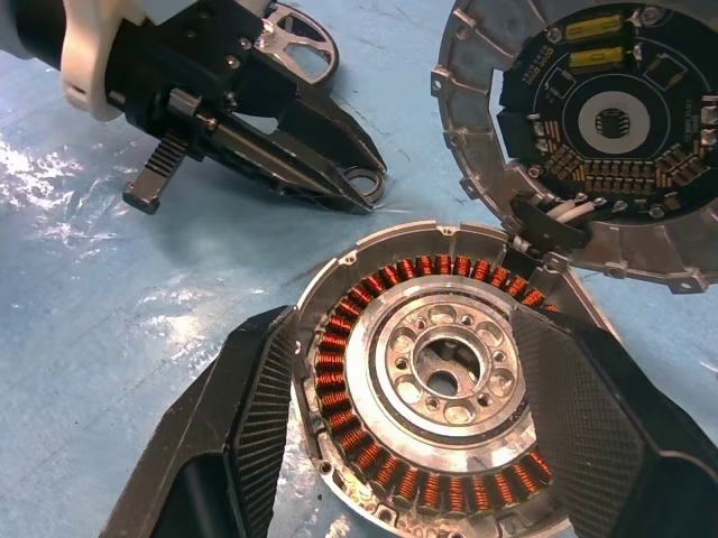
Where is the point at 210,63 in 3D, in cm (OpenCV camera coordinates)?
(-5.0, -7.3, 15.4)

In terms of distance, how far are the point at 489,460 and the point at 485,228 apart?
72mm

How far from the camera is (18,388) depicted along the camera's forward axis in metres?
0.155

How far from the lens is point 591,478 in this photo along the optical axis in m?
0.070

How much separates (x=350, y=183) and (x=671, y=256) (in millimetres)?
120

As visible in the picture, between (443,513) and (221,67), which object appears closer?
(443,513)

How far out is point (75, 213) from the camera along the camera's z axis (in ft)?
0.648

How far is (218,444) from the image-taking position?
0.200 ft

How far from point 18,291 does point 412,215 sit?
0.537 feet

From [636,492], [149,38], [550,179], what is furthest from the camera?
[149,38]

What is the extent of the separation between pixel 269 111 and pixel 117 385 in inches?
4.96

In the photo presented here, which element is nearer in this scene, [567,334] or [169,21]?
[567,334]

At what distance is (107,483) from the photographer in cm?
13.7

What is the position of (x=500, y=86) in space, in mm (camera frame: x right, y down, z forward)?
(39, -49, 118)

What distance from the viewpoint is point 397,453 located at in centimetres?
11.8

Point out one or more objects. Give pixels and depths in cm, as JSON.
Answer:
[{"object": "spoked rotor", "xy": [294, 27], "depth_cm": 25.4}, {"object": "motor housing", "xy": [438, 382], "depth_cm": 13.6}, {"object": "lid", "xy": [583, 124], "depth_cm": 10.9}]

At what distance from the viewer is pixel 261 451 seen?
0.237 ft

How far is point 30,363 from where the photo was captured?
0.523 feet
